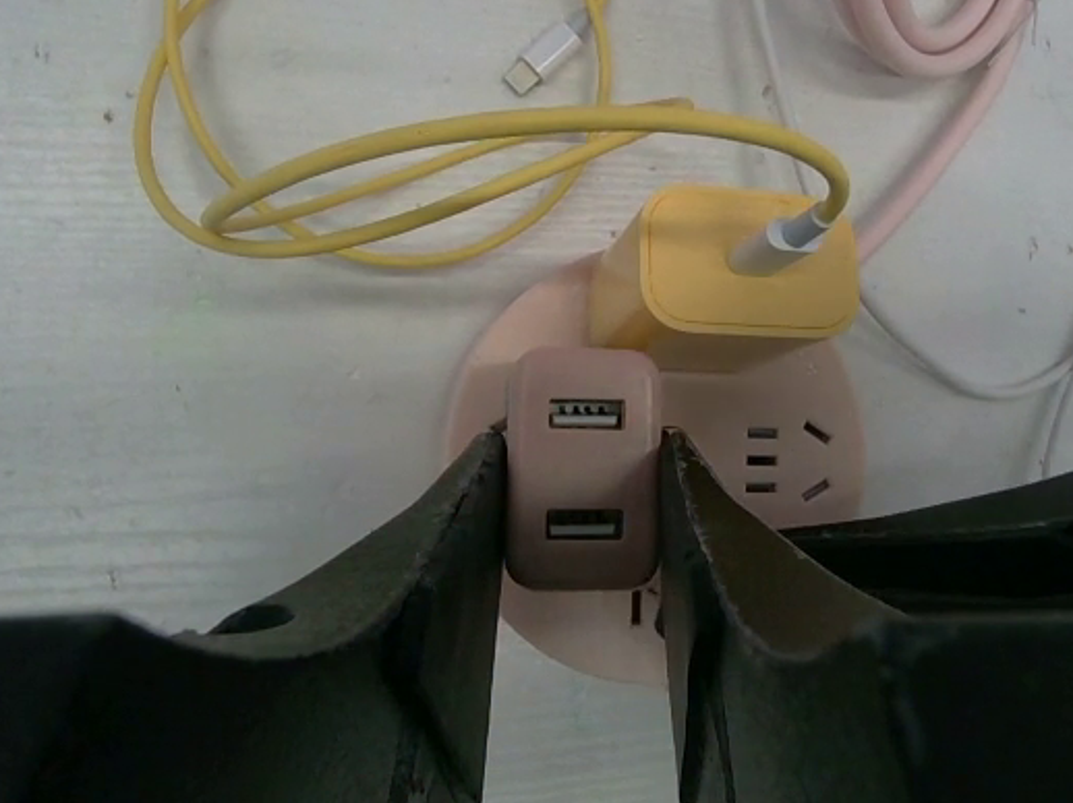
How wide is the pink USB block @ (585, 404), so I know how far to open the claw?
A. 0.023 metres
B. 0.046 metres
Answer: A
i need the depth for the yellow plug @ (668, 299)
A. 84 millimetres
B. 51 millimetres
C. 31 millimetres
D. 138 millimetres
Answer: D
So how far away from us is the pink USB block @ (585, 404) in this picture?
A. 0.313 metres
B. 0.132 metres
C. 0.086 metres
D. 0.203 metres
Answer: B
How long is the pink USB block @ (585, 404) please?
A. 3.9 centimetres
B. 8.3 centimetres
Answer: A
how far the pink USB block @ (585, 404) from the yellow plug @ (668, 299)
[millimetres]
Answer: 23 millimetres.
